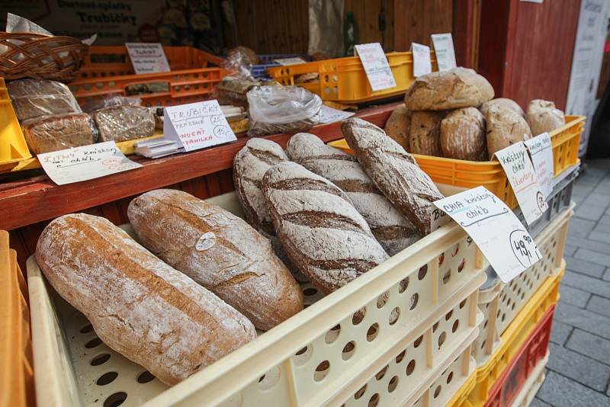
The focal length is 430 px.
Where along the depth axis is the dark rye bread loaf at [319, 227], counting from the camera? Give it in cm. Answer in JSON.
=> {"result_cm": 68.3}
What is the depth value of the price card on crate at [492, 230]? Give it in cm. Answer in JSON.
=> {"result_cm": 65.0}
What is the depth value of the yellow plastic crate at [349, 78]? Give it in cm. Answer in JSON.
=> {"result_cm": 117.8}
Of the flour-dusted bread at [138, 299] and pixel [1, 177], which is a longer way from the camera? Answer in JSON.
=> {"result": "pixel [1, 177]"}
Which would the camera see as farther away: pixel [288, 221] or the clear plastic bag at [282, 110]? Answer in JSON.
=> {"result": "clear plastic bag at [282, 110]"}
